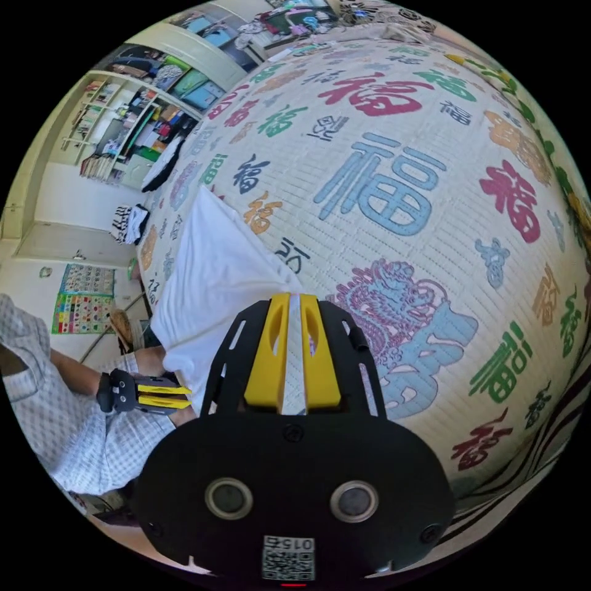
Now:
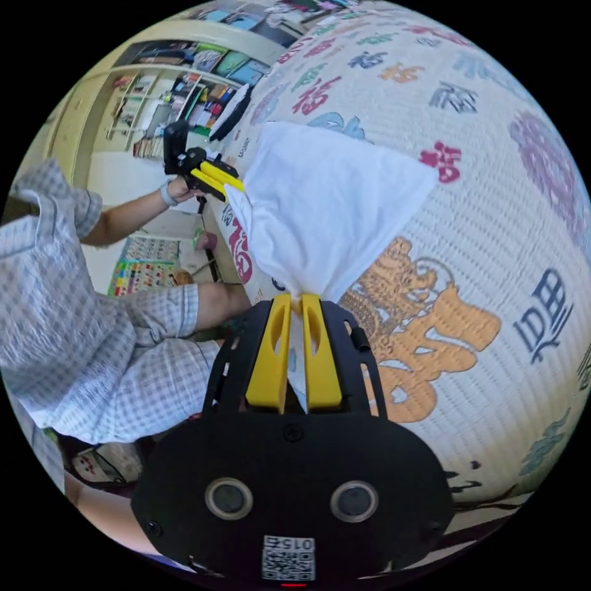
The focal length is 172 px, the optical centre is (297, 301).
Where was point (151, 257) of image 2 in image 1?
[88, 288]
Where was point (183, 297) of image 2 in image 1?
[126, 363]
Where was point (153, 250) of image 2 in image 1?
[90, 280]
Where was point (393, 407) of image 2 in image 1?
hidden
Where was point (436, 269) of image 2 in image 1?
moved
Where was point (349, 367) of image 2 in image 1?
on the gripper
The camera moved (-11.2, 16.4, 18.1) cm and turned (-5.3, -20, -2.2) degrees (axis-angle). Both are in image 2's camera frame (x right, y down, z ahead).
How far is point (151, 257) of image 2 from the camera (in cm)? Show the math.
Same point in image 1: (88, 288)
Lens distortion: too large to triangulate
Depth: about 157.0 cm
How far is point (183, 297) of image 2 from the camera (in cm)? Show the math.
Same point in image 1: (126, 363)
Lens distortion: too large to triangulate
Depth: about 43.6 cm
